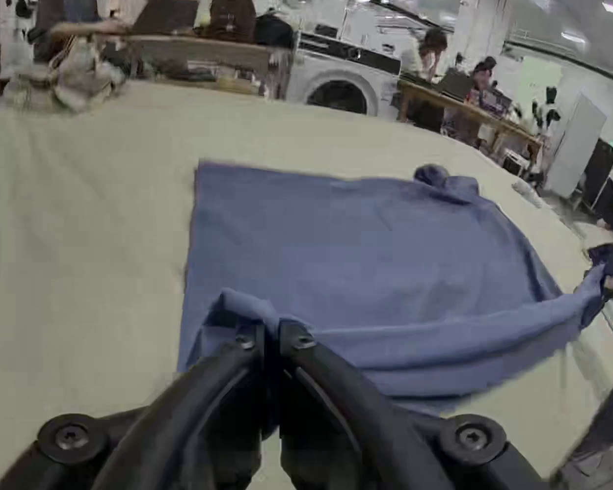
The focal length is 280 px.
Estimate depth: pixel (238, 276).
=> 27.4 cm
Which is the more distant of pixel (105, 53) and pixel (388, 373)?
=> pixel (105, 53)
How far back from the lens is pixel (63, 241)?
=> 22.6 cm
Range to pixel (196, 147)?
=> 46.4 cm
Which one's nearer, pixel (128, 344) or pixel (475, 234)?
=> pixel (128, 344)
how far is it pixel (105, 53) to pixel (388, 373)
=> 183.3 cm
